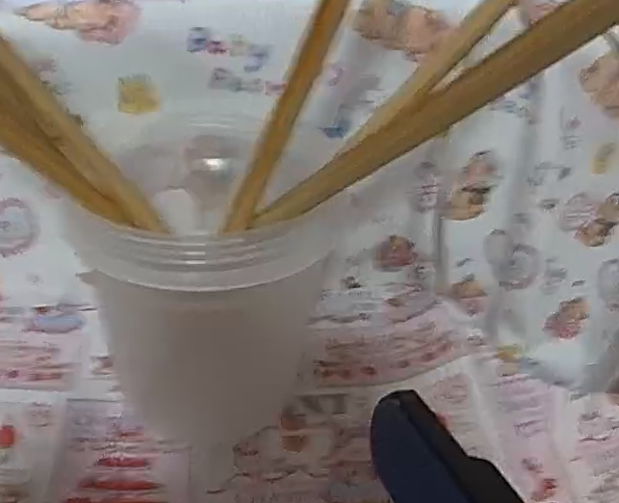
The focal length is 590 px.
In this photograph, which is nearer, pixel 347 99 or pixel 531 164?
pixel 347 99

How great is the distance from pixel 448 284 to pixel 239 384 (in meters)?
0.15

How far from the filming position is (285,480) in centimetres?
21.2

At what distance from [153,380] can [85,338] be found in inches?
2.87

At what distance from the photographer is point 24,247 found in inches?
9.83

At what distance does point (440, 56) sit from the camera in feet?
0.51

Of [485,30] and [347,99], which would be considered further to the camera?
[347,99]

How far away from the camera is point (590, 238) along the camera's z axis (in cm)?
33.0

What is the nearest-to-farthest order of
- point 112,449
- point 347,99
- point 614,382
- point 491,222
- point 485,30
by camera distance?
1. point 485,30
2. point 112,449
3. point 347,99
4. point 491,222
5. point 614,382

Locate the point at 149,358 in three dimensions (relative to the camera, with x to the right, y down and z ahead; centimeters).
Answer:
(-5.4, 3.7, 19.5)

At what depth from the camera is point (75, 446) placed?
0.21 meters

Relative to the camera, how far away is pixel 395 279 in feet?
1.00

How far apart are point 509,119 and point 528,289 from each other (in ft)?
0.30

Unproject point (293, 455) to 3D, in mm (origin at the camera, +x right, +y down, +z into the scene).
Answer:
(-3, 79, 222)

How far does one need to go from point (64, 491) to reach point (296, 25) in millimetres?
197

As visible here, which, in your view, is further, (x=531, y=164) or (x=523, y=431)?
(x=531, y=164)

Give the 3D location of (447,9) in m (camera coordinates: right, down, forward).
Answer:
(0.064, -0.098, 0.231)

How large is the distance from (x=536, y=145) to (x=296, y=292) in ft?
0.50

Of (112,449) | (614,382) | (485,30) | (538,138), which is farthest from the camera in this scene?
(614,382)

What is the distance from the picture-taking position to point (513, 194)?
286mm

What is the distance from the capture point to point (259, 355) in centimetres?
20.0

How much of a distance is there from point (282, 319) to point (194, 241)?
0.153ft

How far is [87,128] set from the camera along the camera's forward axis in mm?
225
